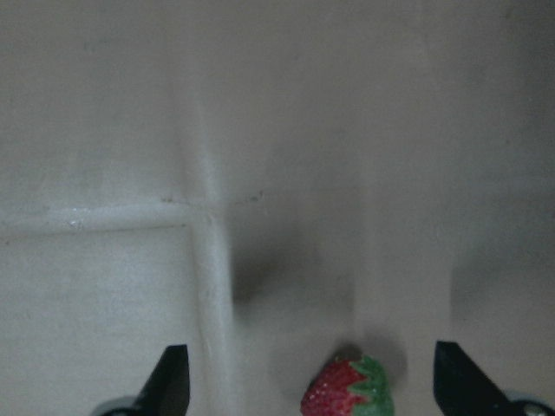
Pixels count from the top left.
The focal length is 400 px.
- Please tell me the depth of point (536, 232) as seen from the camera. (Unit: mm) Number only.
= 163
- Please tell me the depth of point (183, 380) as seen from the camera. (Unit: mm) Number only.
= 139
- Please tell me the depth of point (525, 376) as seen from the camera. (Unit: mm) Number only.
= 174
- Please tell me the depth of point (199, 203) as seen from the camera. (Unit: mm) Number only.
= 163
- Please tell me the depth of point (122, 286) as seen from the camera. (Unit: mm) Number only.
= 170
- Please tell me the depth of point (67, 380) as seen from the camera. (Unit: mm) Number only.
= 178
